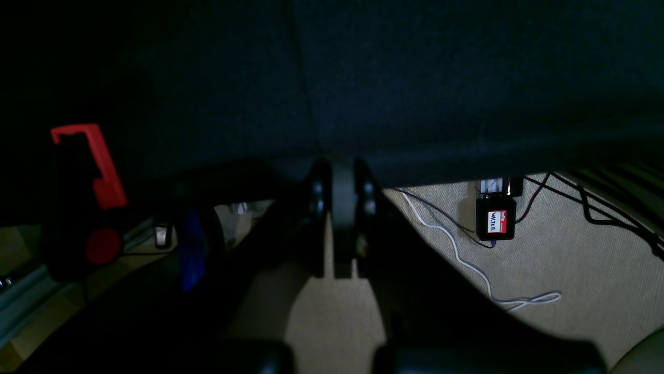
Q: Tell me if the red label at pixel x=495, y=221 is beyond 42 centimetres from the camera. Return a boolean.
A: True
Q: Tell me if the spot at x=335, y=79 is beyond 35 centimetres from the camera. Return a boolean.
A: False
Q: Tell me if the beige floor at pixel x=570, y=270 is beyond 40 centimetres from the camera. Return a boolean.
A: True
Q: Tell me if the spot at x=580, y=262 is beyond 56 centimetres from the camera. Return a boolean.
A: True
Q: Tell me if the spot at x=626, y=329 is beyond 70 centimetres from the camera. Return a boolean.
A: True
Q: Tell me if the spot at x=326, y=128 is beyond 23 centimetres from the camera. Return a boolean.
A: False
